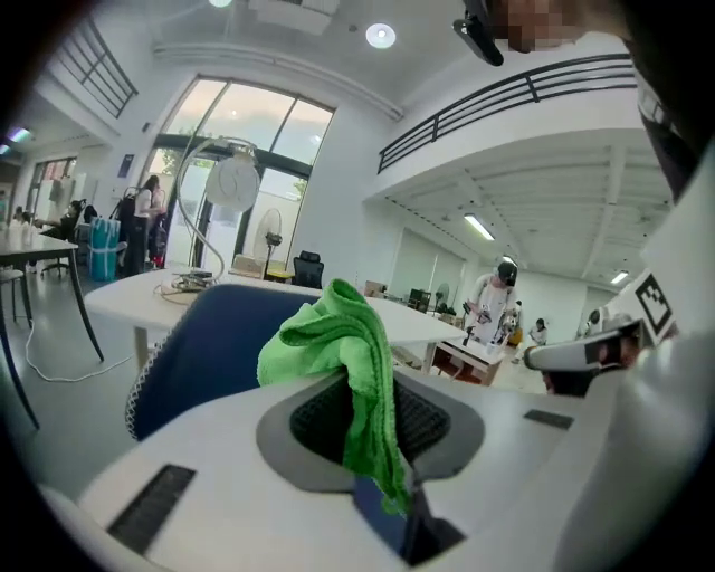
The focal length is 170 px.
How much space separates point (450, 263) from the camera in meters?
5.227

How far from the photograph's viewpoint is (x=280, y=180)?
280.8cm

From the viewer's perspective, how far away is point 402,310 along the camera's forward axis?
35.03 inches

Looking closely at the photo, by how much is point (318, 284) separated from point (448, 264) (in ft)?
14.530

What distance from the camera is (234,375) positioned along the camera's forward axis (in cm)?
17.5

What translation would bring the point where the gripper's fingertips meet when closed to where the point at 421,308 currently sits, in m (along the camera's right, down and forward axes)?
(1.602, 0.584, 4.140)

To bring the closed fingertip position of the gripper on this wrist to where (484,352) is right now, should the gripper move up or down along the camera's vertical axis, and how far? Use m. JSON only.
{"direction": "down", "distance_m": 0.523}

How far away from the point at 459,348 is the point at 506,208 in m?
2.726

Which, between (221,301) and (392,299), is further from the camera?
(392,299)

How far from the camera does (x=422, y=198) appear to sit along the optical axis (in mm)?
3041

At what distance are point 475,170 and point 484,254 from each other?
4.601 meters

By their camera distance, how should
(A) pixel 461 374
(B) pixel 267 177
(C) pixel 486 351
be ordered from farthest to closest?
(B) pixel 267 177 → (A) pixel 461 374 → (C) pixel 486 351

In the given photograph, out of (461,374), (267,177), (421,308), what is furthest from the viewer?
(421,308)

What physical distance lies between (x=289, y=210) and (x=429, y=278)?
4.109 meters

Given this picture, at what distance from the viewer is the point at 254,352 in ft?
0.655

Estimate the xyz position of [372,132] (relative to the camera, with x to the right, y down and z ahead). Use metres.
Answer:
(0.283, -3.534, 3.112)

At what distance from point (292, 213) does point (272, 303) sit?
3.376 m

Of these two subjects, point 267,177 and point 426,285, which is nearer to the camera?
point 267,177

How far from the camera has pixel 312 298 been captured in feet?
0.924

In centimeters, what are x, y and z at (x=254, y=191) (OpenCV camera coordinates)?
(-25.4, -22.3, 33.5)

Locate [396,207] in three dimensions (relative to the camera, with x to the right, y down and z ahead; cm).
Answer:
(84.5, -183.8, 374.1)

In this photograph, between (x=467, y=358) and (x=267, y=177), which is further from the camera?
(x=267, y=177)

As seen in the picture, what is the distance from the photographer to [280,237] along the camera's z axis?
6.978ft

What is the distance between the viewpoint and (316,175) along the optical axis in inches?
114.64

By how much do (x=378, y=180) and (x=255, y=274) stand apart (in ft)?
9.153

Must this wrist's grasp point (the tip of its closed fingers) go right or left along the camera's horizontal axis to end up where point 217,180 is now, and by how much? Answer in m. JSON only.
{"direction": "left", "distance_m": 0.311}

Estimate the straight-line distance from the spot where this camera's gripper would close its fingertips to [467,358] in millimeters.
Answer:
1506
